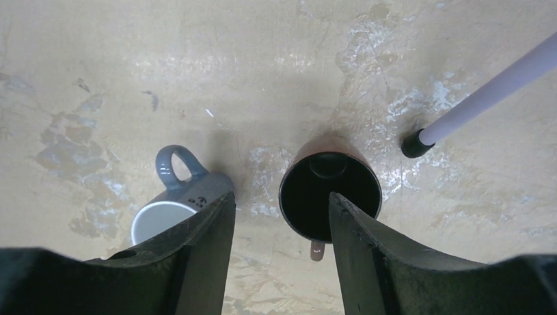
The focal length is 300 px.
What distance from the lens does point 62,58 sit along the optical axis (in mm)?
277

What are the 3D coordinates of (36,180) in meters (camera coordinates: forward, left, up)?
(0.329, 0.267, -0.026)

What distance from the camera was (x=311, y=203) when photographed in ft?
0.78

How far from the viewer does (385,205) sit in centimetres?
28.2

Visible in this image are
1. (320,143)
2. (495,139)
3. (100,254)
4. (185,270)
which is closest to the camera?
(185,270)

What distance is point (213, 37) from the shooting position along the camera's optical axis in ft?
0.83

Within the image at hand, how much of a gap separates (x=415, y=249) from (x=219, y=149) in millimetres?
231

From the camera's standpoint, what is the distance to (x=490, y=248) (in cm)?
28.2

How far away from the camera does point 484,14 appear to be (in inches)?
8.66

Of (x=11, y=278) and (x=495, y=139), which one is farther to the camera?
(x=495, y=139)

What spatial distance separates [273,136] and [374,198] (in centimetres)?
11.4

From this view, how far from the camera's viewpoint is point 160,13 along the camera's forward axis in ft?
0.83

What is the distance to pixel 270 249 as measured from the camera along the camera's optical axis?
1.040 ft

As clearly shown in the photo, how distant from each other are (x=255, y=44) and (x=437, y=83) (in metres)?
0.15

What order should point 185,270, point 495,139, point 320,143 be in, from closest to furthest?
point 185,270
point 320,143
point 495,139

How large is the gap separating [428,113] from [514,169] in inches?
3.67

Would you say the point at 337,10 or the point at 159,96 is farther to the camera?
the point at 159,96

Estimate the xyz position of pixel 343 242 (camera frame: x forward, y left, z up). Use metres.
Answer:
(0.114, -0.025, -0.033)

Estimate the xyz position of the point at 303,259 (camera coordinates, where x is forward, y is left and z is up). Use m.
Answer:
(0.315, -0.027, -0.109)

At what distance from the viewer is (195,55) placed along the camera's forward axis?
0.26m

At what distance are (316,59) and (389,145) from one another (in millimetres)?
99

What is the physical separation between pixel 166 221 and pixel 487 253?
0.30 m

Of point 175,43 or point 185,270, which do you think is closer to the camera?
point 185,270
